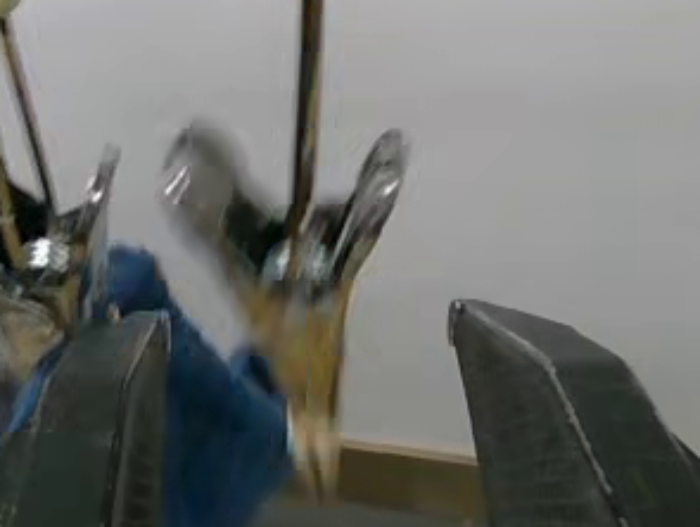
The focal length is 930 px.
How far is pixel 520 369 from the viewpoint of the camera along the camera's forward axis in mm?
90

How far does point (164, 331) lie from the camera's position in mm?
97

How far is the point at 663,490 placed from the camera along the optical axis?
7.2cm

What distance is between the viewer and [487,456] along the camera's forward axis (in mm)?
100

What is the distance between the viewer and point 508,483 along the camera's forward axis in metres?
0.091

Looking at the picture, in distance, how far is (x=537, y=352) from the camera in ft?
0.288

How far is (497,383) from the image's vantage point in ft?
0.316

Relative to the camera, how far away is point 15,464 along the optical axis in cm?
7.1

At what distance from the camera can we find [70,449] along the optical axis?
2.84 inches
